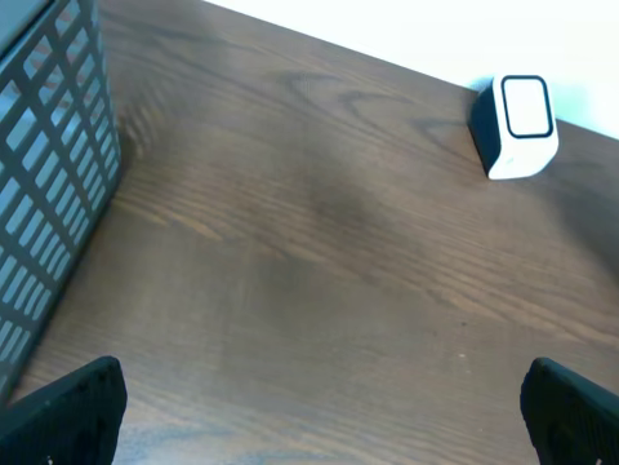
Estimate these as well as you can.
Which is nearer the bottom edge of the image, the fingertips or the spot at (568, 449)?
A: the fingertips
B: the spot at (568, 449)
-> B
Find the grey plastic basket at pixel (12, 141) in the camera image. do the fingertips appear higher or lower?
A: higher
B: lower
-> B
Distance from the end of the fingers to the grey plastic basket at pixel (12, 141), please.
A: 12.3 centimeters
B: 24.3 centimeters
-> B
